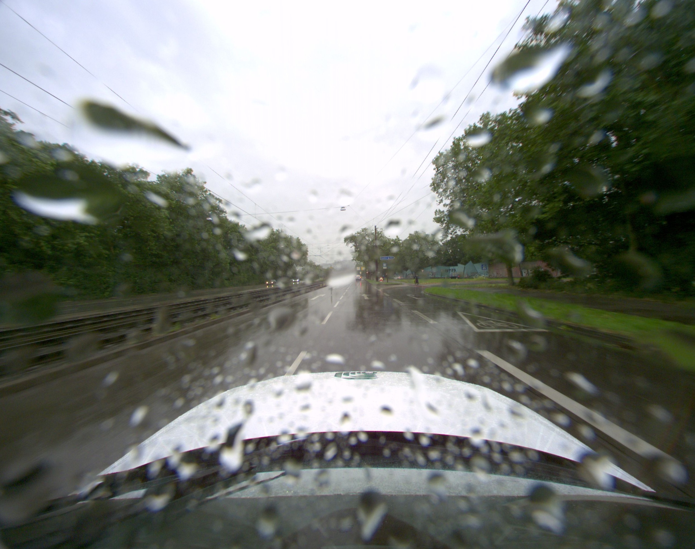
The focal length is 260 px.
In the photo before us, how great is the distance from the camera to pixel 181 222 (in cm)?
3735

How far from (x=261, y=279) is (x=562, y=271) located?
216 feet

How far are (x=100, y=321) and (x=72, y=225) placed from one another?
68.6 feet

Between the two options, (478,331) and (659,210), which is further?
(659,210)

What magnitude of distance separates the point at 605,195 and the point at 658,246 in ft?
28.4

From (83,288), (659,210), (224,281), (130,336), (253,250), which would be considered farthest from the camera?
(253,250)

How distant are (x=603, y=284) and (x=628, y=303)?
19.4 ft

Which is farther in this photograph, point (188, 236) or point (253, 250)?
point (253, 250)

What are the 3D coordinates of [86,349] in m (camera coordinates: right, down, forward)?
(-4.75, 1.35, 4.65)

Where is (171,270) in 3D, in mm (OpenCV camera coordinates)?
(-25287, -413, 36306)

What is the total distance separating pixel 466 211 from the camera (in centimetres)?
2303

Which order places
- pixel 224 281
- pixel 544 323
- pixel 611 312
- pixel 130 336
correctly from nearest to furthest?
pixel 130 336, pixel 544 323, pixel 611 312, pixel 224 281

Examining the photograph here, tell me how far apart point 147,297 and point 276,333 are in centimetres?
2872

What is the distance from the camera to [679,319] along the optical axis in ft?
26.3

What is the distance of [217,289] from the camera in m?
42.6

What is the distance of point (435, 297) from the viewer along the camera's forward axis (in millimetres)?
19953

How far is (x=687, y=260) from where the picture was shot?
10309 mm

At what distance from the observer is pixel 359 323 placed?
8.08 metres

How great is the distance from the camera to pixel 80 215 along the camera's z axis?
24186 millimetres

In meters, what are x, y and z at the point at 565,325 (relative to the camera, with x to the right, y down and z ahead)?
(5.99, 1.47, 7.31)

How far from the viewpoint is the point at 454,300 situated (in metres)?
15.7

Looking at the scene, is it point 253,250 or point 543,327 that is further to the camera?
point 253,250

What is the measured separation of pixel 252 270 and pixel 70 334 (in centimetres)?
6287
